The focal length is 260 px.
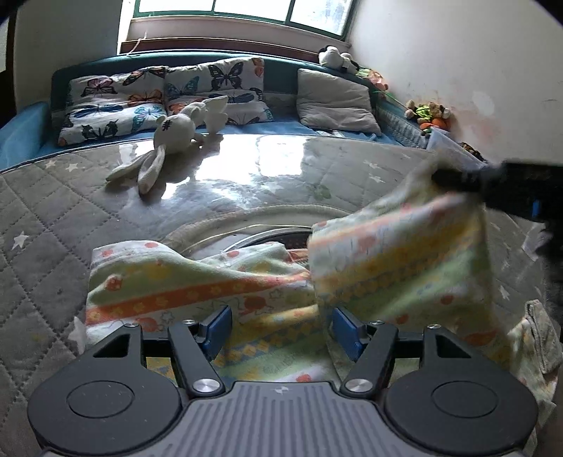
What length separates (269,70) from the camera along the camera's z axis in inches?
54.10

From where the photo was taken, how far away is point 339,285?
0.17 m

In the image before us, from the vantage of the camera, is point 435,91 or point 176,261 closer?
point 176,261

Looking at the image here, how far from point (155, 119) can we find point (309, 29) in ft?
6.29

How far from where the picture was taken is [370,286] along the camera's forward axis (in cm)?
16.3

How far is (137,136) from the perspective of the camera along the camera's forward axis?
98.7 cm

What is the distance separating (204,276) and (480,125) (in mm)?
1915

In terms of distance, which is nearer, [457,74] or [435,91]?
[457,74]

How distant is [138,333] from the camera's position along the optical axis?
8.2 cm

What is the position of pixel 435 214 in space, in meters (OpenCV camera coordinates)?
(0.113, -0.025, 0.170)

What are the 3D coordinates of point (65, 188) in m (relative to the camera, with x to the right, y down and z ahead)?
(-0.246, -0.066, 0.212)

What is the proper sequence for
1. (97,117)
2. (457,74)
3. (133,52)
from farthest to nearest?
(457,74) → (133,52) → (97,117)

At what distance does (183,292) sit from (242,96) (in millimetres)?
1488

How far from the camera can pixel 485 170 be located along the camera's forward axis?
0.15 m

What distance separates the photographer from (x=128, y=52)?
1.08 meters

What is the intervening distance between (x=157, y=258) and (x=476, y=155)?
1720 millimetres

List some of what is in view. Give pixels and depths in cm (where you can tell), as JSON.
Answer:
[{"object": "grey quilted mat", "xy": [42, 225]}, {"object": "pastel striped garment", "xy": [197, 285], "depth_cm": 16.6}, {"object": "grey pillow", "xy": [334, 100], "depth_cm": 155.7}, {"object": "white plush rabbit", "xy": [169, 141], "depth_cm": 27.2}]

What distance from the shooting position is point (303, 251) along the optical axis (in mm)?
222
